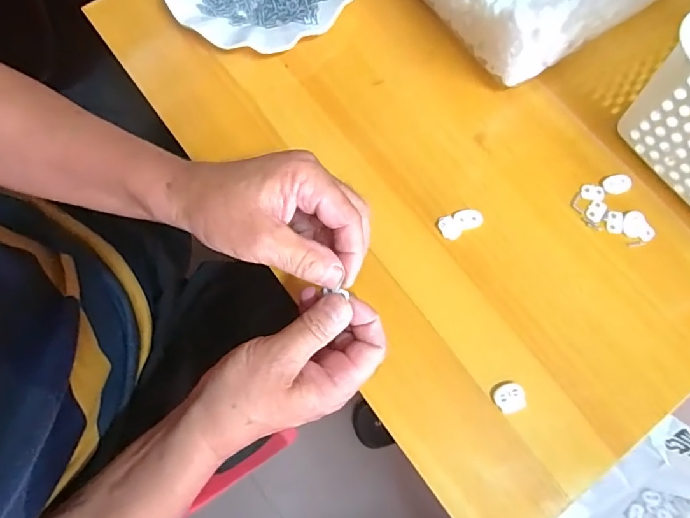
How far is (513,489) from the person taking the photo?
13.14 inches

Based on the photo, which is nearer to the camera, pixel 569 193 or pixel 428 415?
pixel 428 415

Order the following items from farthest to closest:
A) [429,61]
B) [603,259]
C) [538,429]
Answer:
[429,61] > [603,259] > [538,429]

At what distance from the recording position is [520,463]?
0.339m

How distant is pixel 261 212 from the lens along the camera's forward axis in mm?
270

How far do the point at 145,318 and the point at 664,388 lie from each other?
42.8 cm

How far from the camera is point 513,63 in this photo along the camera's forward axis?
15.00 inches

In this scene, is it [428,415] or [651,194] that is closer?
[428,415]

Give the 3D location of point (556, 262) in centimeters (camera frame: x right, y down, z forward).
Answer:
(17.3, 0.2, 38.1)

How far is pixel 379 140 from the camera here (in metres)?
0.411

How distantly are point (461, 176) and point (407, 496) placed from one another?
585 mm

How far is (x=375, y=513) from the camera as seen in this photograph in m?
0.769

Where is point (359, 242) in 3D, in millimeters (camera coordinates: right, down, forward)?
(9, -11, 294)

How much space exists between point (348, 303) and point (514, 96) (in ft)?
0.881

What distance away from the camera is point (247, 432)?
0.913ft

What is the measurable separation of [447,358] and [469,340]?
23mm

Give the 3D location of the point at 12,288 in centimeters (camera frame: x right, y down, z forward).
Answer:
(-22.3, 2.0, 31.1)

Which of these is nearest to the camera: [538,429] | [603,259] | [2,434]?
[2,434]

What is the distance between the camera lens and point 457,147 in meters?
0.412

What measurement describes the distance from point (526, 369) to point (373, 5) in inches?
14.42

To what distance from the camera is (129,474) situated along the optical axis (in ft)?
0.926

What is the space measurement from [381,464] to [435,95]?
2.023 ft

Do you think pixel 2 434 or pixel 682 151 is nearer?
pixel 2 434
